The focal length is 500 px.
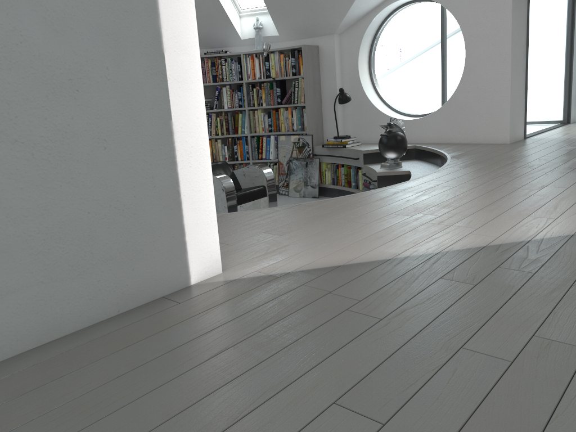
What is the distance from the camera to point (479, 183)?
3.51 meters

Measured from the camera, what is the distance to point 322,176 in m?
6.95

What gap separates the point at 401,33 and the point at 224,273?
36721mm

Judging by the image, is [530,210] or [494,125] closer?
[530,210]

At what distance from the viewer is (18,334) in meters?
1.46

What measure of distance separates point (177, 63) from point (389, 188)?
7.00 ft

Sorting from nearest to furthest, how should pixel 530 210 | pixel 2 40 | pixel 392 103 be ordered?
pixel 2 40 < pixel 530 210 < pixel 392 103

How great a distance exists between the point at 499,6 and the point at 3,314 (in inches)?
220

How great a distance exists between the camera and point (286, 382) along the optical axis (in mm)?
1220

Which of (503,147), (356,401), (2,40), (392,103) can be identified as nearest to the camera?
(356,401)

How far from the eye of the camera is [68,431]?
1093 mm

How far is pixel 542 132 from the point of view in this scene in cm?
650

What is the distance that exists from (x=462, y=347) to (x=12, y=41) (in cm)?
149

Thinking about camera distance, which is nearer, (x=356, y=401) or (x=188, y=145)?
(x=356, y=401)

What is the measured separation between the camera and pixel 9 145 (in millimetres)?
1402

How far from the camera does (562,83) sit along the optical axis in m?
26.4

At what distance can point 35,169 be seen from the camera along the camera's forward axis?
1.46 m

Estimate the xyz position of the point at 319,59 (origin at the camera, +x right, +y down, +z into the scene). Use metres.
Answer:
(0.43, -1.97, 6.94)

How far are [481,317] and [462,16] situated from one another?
5.06m

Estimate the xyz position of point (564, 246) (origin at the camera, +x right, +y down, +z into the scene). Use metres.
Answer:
(1.15, 0.19, 2.07)

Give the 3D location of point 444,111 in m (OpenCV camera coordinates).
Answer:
(1.89, -1.08, 6.04)

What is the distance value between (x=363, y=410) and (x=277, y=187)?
6292mm

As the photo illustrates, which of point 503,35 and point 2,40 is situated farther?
point 503,35
